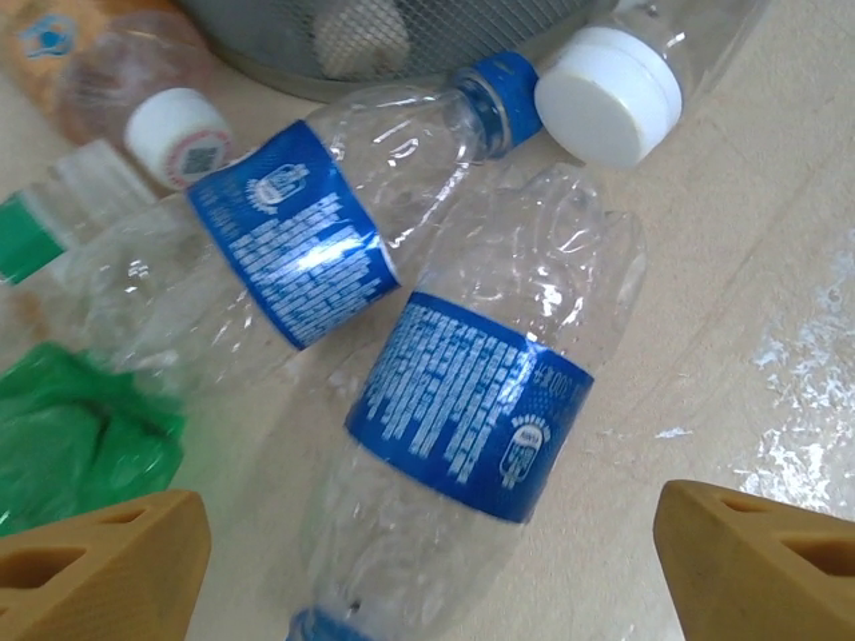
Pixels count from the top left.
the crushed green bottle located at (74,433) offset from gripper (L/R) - 9.4 centimeters left
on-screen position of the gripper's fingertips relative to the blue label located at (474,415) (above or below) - below
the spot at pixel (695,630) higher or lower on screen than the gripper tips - lower
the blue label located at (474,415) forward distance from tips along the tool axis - 2.8 centimeters
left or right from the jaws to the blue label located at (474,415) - right
